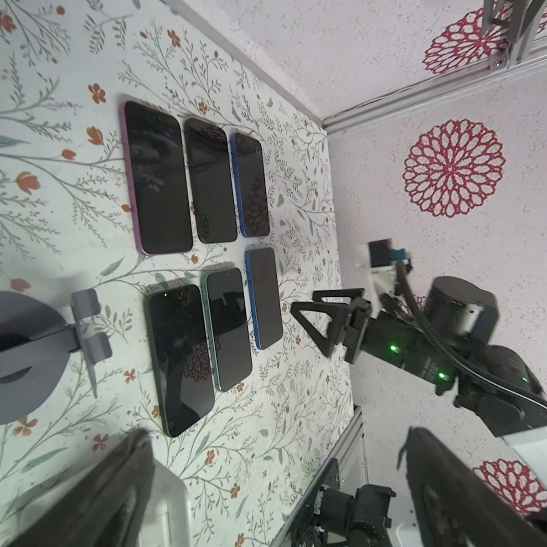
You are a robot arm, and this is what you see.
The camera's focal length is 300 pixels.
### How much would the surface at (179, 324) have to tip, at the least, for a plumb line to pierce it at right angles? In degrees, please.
1

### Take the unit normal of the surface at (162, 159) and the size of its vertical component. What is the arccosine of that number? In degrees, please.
2

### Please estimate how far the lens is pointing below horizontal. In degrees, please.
33

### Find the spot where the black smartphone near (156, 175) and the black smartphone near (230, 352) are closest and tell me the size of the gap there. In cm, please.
4.6

